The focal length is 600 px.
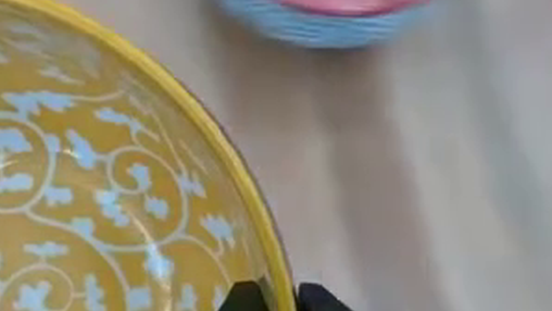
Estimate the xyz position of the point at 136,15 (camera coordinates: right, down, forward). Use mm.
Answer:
(-64, -63, 274)

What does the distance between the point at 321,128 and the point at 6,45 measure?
0.168 meters

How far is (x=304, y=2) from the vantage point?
0.737 ft

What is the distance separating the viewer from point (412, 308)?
9.62 inches

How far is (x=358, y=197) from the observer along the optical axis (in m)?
0.258

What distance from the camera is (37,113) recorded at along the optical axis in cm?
12.7

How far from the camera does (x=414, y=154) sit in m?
0.268

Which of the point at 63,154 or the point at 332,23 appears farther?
the point at 332,23

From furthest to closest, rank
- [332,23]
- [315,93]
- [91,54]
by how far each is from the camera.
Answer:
[315,93] > [332,23] > [91,54]

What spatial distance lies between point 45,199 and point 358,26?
5.81 inches

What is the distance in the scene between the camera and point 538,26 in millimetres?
300

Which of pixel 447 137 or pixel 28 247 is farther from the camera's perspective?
pixel 447 137

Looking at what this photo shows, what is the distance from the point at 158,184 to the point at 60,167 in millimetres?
24

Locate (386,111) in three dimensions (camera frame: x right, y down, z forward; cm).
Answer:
(4.8, -1.9, 27.4)

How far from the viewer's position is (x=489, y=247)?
0.258 m

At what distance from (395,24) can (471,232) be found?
0.093 m

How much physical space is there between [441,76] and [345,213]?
0.266ft

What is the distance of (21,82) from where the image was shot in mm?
122

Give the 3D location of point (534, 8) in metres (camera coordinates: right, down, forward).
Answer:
(0.123, -0.070, 0.303)

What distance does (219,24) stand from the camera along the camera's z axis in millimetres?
278

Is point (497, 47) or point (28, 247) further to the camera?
point (497, 47)

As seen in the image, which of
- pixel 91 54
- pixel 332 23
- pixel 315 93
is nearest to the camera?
pixel 91 54
